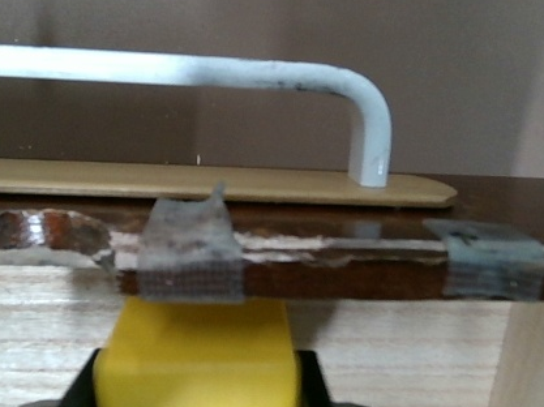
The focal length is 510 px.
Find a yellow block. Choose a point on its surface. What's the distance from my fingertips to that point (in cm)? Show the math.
Where the fingertips would meet: at (208, 377), depth ≈ 16.4 cm
Yellow block: at (197, 399), depth ≈ 12.2 cm
Ahead = object depth - fingertip depth = 12.2 - 16.4 = -4.2 cm
Right of the fingertips ≈ 0.0 cm
Down from the fingertips ≈ -1.0 cm
Straight-line distance = √(ahead² + right² + down²) = √((-4.2)² + 0.0² + (-1.0)²) = 4.3 cm
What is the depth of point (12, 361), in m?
0.175
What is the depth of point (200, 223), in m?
0.109
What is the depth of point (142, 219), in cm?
10.9
